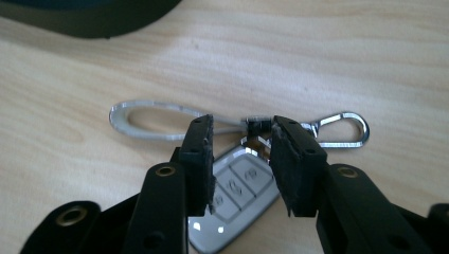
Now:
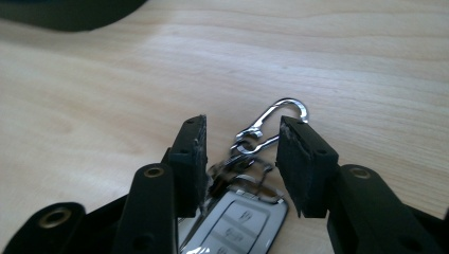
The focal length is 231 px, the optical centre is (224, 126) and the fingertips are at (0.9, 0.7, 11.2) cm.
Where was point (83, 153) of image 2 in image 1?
[95, 165]
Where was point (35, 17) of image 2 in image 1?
[55, 22]
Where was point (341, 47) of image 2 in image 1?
[363, 72]
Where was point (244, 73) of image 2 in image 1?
[265, 92]
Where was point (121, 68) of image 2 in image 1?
[139, 79]
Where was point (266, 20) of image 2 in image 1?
[289, 40]
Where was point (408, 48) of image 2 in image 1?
[429, 77]
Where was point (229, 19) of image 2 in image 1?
[252, 36]
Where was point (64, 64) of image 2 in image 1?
[80, 70]
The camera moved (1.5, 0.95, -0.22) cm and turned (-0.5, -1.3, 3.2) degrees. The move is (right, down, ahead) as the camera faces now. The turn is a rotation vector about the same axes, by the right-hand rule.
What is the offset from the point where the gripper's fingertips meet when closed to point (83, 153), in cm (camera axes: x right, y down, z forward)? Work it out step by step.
Same point in image 1: (95, 165)
Lens distortion: small
Without the rotation = (95, 165) rotated by (0.5, 1.3, -3.2) degrees = (104, 169)
Disparity in x = 104 - 83 = 21 px
Pixels from centre = 104 - 224 = -120 px
Depth = (focal length · move right - pixels from centre · move ahead) / disparity = (231 · 1.5 - (-120) · (-0.22)) / 21 = (346.5 - 26.4) / 21 = 320.1 / 21 = 15.2 cm
Right of the camera = (x - centre x) · depth / focal length = (83 - 224) · 15.2 / 231 = -9.3 cm
Down from the camera = (y - centre y) · depth / focal length = (153 - 126) · 15.2 / 231 = 1.8 cm
Offset = (right, down, depth) - fingertips = (-9.3, 1.8, 15.2) - (0.9, 0.7, 11.2) = (-10.2, 1.1, 4.0) cm
Would closing now pinch that exact spot? no
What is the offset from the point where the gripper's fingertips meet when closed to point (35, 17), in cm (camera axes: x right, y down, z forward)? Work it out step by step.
Same point in image 1: (55, 22)
Lens distortion: small
Without the rotation = (55, 22) rotated by (0.5, 1.3, -3.2) degrees = (57, 31)
Disparity in x = 57 - 35 = 22 px
Pixels from centre = 57 - 224 = -167 px
Depth = (focal length · move right - pixels from centre · move ahead) / disparity = (231 · 1.5 - (-167) · (-0.22)) / 22 = (346.5 - 36.74) / 22 = 309.76 / 22 = 14.1 cm
Right of the camera = (x - centre x) · depth / focal length = (35 - 224) · 14.1 / 231 = -11.5 cm
Down from the camera = (y - centre y) · depth / focal length = (17 - 126) · 14.1 / 231 = -6.7 cm
Offset = (right, down, depth) - fingertips = (-11.5, -6.7, 14.1) - (0.9, 0.7, 11.2) = (-12.4, -7.4, 2.9) cm
Would closing now pinch that exact spot? no
